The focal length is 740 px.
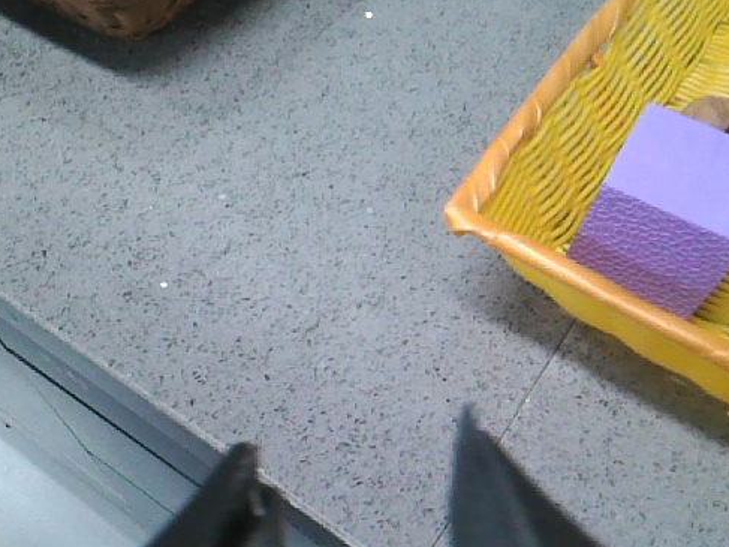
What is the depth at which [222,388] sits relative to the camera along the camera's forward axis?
33.2 centimetres

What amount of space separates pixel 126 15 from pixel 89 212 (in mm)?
126

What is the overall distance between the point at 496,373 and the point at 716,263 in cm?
10.1

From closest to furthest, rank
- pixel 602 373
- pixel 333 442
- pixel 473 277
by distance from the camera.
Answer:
1. pixel 333 442
2. pixel 602 373
3. pixel 473 277

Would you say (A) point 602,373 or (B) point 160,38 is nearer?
(A) point 602,373

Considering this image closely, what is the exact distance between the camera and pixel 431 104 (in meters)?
0.44

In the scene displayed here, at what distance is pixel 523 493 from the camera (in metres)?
0.09

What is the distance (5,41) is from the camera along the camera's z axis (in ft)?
1.56

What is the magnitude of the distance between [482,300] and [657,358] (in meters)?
0.09

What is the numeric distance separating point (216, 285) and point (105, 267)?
0.06 meters

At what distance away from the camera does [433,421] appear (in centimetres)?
32.3

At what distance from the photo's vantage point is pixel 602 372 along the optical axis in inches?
13.31

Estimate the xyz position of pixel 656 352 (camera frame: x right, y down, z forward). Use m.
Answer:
(0.117, 0.032, 0.299)

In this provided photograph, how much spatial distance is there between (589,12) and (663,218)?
0.25m

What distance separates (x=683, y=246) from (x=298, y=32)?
287 millimetres

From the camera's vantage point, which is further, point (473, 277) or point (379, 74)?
point (379, 74)

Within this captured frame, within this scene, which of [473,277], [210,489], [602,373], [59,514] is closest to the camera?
[210,489]

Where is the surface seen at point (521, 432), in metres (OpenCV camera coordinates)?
(0.068, 0.069, 0.321)

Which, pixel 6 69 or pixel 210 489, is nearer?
pixel 210 489

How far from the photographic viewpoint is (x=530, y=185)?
33.9cm

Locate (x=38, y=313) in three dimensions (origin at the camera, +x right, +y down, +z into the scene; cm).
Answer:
(-15.8, 2.0, 35.4)

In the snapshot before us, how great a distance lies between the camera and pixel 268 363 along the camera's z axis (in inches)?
13.36

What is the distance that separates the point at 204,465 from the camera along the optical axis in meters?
0.34
